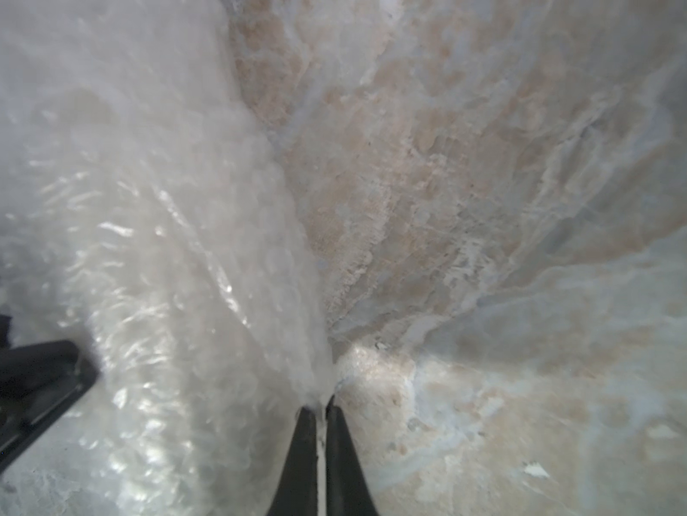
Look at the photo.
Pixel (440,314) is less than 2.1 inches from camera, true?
no

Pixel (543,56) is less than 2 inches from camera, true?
no

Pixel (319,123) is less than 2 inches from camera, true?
no

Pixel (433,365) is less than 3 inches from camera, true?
no

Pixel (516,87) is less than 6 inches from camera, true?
yes

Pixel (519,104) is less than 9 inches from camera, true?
yes

